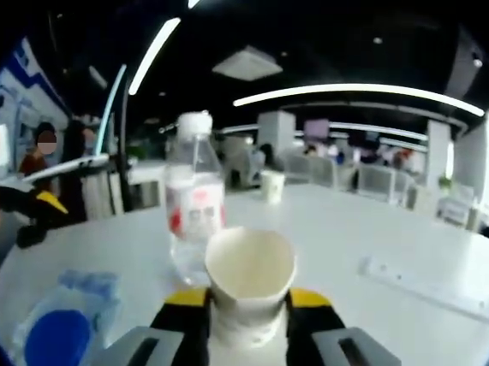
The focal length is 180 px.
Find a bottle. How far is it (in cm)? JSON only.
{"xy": [194, 181], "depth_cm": 15.0}
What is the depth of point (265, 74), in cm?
270.6
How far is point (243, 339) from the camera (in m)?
0.102
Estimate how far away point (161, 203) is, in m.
1.688
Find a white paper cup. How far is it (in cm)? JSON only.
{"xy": [249, 262], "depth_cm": 10.2}
